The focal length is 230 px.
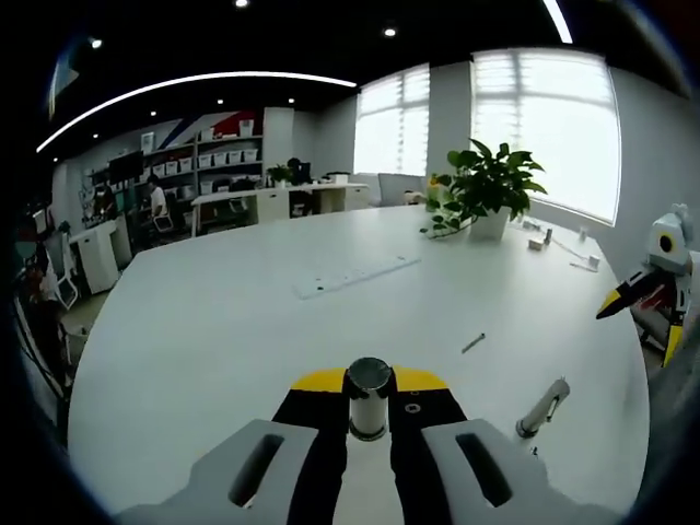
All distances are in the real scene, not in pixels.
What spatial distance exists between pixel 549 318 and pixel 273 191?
9.230ft

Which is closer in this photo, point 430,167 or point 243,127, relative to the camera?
point 430,167

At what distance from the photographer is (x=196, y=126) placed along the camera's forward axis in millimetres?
3439

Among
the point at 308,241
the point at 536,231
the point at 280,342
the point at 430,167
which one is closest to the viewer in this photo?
the point at 280,342

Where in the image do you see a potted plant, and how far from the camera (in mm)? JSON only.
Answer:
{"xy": [480, 190], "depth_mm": 688}

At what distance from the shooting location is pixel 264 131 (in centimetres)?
413.7

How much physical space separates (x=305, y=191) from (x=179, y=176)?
301.3cm

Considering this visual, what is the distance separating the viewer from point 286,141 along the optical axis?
4504mm

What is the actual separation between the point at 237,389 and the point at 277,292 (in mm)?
215

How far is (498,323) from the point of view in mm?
316

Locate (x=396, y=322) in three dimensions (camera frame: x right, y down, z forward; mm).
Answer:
(47, 81, 327)

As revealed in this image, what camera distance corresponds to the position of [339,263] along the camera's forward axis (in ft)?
1.71

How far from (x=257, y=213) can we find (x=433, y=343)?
2.75 meters

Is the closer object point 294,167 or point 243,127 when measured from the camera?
point 294,167

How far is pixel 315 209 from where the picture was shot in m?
3.71

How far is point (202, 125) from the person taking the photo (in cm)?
351.6

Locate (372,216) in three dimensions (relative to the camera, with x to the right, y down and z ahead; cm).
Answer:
(3.8, -23.3, 104.6)

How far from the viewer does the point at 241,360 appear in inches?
9.34
